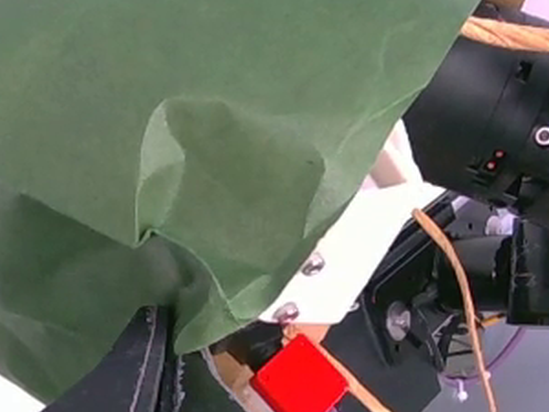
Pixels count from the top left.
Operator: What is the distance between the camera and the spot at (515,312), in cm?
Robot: 56.5cm
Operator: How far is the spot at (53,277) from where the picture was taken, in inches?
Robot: 5.4in
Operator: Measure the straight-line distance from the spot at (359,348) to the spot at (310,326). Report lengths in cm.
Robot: 37.7cm
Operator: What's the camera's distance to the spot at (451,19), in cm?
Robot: 13.8cm
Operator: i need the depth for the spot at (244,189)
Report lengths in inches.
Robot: 4.9in
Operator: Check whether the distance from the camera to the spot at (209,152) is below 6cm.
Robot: no
